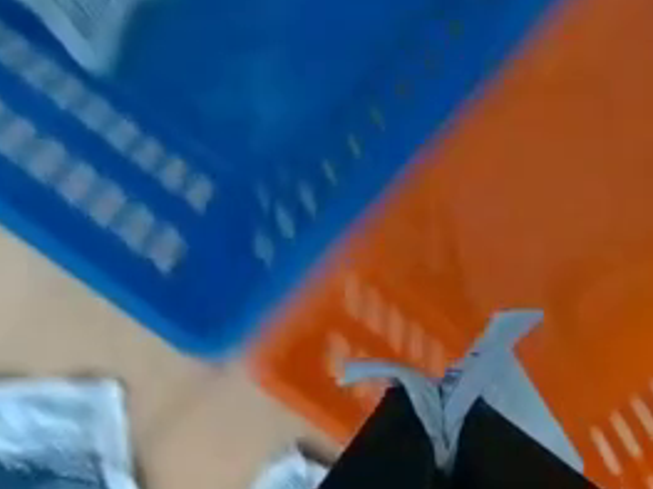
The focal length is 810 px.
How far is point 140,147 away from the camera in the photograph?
0.581ft

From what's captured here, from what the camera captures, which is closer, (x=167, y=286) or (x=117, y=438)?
(x=167, y=286)

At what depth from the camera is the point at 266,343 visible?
0.153 m

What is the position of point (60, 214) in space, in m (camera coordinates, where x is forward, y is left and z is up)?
(0.147, 0.048, 0.005)

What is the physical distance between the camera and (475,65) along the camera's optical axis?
0.130 metres

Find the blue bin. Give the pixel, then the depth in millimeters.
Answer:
[132, 48], 180 millimeters

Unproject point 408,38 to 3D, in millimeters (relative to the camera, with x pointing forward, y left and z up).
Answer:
(166, -17, 42)

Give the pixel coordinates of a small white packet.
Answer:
(470, 358)

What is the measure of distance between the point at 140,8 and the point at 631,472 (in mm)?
159

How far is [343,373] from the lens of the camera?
0.167 meters

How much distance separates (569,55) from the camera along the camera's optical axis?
7.00 inches

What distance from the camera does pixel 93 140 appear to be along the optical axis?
168mm

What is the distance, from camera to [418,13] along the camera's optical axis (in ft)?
0.560

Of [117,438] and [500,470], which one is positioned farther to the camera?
[117,438]

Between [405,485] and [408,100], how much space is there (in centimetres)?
8.3

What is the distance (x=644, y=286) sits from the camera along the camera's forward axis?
199 millimetres

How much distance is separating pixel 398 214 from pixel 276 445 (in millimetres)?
78

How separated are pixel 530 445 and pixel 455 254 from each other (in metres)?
0.116

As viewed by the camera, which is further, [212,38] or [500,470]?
[212,38]
